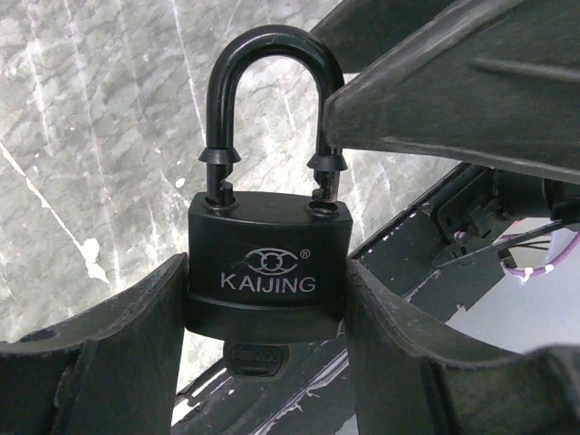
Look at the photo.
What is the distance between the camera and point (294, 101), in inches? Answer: 13.1 in
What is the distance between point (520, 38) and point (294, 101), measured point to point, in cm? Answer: 26.3 cm
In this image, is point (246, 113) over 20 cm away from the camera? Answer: yes
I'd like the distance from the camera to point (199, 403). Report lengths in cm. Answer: 30.6 cm
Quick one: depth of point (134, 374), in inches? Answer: 3.3 in
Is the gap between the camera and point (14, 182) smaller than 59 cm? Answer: yes
